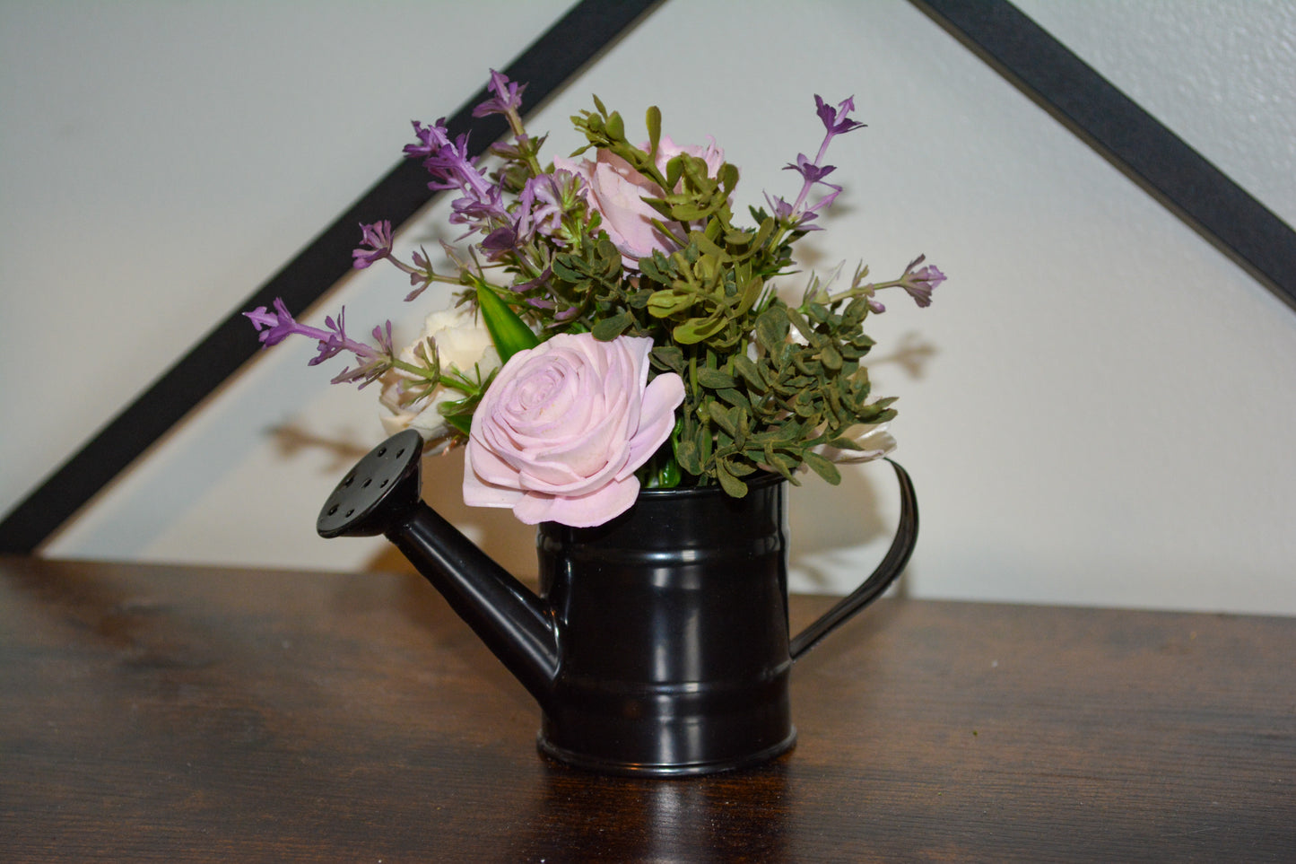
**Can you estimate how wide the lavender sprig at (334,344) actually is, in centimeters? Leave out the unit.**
2.3

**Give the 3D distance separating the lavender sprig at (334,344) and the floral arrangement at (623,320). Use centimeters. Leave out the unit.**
8.7

